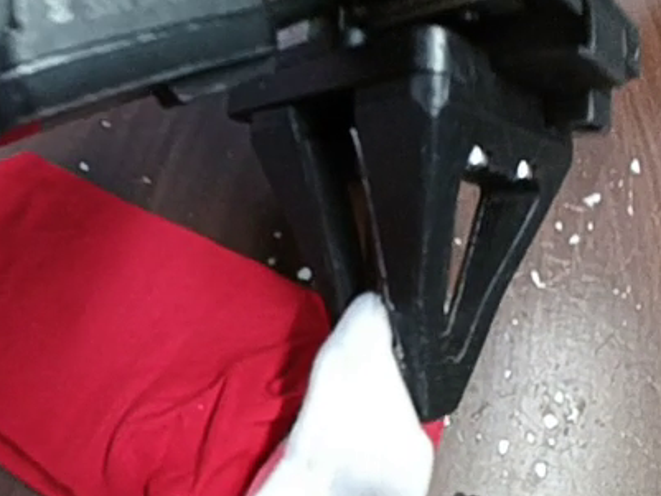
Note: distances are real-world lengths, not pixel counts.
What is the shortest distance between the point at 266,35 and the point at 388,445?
83mm

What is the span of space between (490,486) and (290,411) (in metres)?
0.059

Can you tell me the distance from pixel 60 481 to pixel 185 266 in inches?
2.77

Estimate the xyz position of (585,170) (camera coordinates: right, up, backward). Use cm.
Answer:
(10.0, 3.0, -20.0)

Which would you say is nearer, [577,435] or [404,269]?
[404,269]

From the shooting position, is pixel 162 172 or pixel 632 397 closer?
pixel 632 397

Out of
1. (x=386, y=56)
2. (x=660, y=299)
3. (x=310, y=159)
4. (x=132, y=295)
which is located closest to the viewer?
(x=386, y=56)

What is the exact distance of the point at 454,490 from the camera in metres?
0.137

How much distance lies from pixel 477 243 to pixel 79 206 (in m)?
0.120

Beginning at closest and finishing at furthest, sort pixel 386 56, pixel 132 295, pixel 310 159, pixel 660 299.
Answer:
pixel 386 56 < pixel 310 159 < pixel 132 295 < pixel 660 299

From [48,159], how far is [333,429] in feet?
0.483

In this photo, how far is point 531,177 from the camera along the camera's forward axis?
0.129m

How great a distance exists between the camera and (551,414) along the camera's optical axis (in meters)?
0.149

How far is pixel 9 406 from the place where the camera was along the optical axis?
12.8 cm

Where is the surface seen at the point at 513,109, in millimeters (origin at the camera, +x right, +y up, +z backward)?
(40, 30, -113)

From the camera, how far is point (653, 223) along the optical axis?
0.189m

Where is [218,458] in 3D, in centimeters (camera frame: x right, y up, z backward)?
(-2.7, -5.1, -12.5)

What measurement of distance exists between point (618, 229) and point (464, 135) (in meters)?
0.116

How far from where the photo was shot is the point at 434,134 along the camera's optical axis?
98mm

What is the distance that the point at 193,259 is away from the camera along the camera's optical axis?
159mm

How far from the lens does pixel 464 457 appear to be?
14.2 cm

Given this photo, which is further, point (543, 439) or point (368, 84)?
point (543, 439)

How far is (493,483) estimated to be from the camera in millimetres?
138
